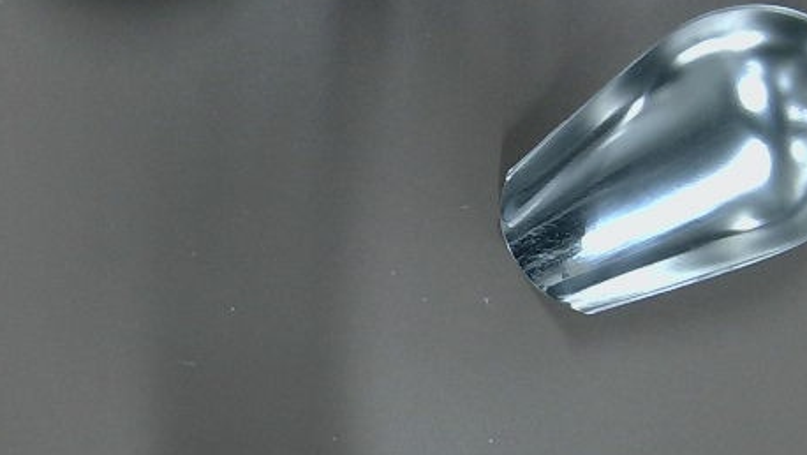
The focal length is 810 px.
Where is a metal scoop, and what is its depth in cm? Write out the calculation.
Pixel: (725, 149)
Opposite edges: (687, 23), (770, 254)
Apparent size = √((770 - 687)² + (254 - 23)²) = 245 px
True size ≈ 9.8 cm
Distance = focal length × true size / apparent size = 810 × 9.8 / 245 = 32.4 cm
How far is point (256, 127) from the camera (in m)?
0.366
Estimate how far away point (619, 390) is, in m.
0.360
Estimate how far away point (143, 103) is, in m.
0.369
